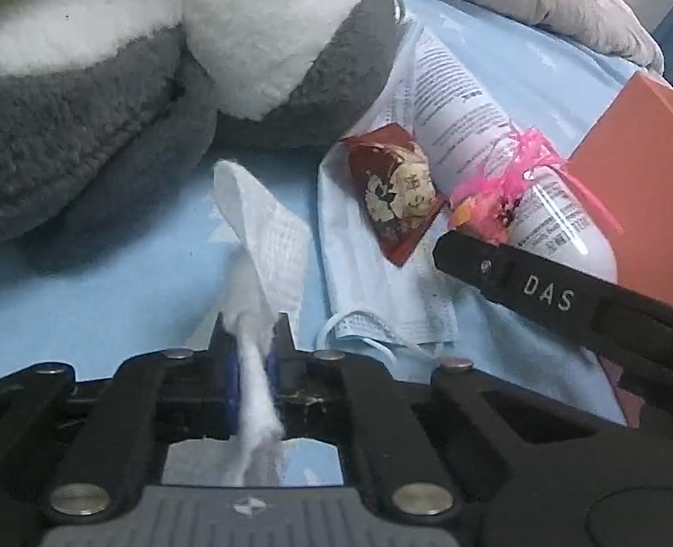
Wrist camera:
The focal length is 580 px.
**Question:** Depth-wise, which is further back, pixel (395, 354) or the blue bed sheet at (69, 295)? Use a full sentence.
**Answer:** Depth comparison of pixel (395, 354) and the blue bed sheet at (69, 295): the farther is pixel (395, 354).

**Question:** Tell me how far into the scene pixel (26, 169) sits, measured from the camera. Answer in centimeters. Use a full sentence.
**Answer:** The camera sees pixel (26, 169) at a depth of 14.5cm.

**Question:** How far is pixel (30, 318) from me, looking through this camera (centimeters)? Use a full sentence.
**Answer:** From the viewpoint of this photo, pixel (30, 318) is 17.4cm away.

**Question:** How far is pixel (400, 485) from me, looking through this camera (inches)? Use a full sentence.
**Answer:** The distance from the camera to pixel (400, 485) is 2.7in.

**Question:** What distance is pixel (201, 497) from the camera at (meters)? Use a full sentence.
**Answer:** The distance from the camera to pixel (201, 497) is 0.063m.

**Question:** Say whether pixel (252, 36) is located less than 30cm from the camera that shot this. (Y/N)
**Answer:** Y

